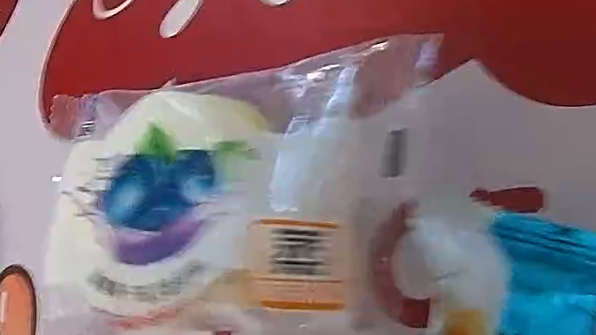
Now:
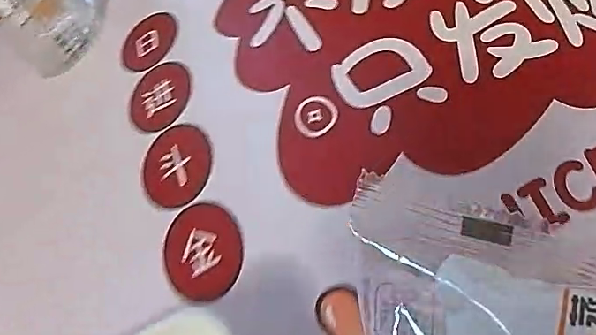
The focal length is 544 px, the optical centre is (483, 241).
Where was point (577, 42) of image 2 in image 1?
out of view
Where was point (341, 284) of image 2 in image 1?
[25, 266]
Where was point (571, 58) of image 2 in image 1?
out of view
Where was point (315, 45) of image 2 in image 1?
out of view
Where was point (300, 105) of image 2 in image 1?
out of view
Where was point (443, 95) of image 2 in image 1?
out of view
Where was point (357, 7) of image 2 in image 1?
out of view
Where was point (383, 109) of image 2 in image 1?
out of view
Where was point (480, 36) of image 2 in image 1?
out of view
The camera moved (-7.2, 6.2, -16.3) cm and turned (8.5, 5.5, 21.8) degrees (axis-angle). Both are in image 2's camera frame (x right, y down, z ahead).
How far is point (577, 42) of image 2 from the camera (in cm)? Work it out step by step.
Match in image 1: out of view, so can't triangulate
Depth by eye ≈ 32.6 cm
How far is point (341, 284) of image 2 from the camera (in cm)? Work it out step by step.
Match in image 1: (25, 266)
Lens distortion: too large to triangulate
Depth by eye ≈ 27.3 cm
